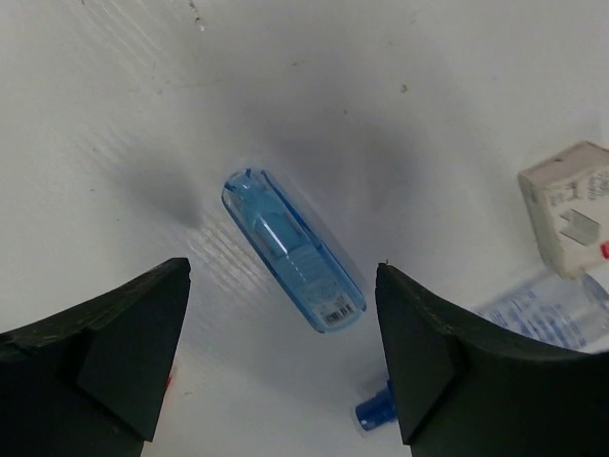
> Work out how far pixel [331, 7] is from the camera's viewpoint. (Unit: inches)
5.2
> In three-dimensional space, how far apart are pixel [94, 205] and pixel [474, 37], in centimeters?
15.4
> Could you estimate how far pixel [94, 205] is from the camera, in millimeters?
154
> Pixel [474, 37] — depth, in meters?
0.142
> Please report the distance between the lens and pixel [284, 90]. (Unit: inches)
5.6
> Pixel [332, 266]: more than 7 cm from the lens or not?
yes
